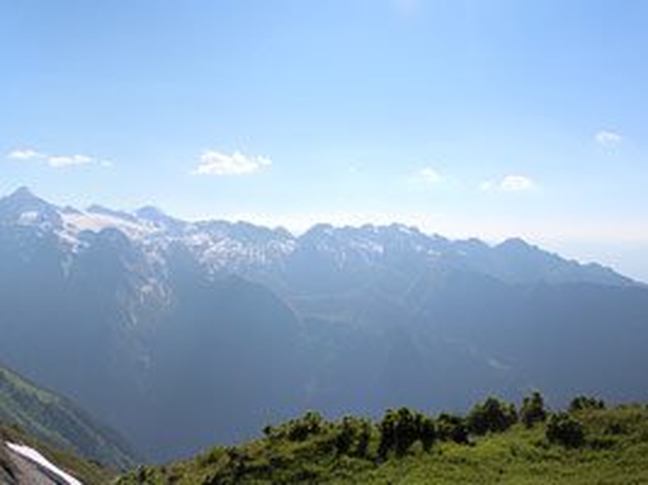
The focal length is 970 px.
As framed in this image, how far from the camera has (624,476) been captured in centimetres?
4204

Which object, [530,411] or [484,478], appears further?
[530,411]

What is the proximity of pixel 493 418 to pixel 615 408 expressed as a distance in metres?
7.19

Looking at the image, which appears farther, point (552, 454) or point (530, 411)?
point (530, 411)

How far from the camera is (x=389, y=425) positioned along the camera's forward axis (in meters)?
50.5

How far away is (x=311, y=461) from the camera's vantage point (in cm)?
4813

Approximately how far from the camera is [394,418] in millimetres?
50626

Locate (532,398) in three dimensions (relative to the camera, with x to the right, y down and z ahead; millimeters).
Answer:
(12291, 9350, 56066)

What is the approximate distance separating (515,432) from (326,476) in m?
12.5

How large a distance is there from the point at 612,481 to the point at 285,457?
637 inches

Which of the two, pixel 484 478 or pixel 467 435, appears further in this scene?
pixel 467 435

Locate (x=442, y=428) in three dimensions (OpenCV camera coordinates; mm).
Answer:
(6485, 10206, 52334)

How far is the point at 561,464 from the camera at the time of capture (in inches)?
1781

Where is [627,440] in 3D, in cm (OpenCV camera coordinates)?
(1515, 1002, 4701)

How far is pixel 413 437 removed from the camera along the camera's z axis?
165 ft

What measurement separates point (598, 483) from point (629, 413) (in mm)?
10221

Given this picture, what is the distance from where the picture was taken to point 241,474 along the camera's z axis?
157 feet

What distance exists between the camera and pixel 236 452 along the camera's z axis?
51432 mm

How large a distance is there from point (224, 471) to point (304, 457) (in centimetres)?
392

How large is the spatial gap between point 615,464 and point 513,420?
12.1m

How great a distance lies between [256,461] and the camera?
4875 cm
